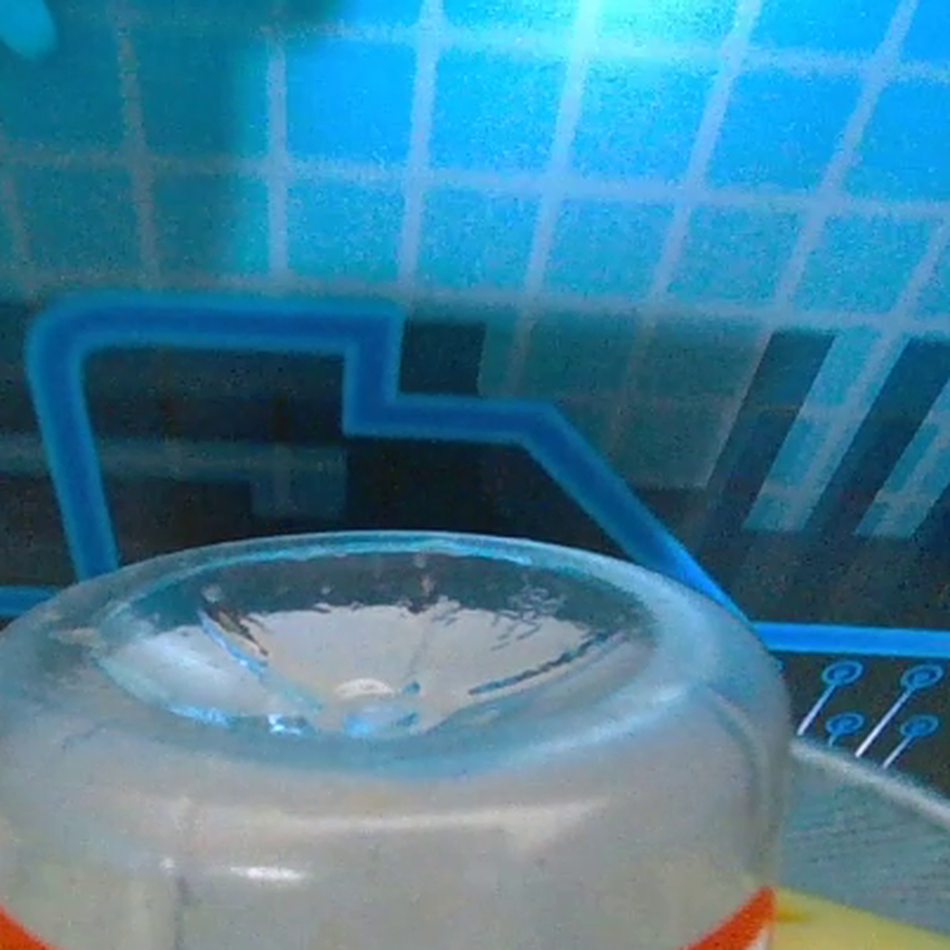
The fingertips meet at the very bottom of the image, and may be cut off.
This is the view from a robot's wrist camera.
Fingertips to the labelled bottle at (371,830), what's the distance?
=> 4.4 cm
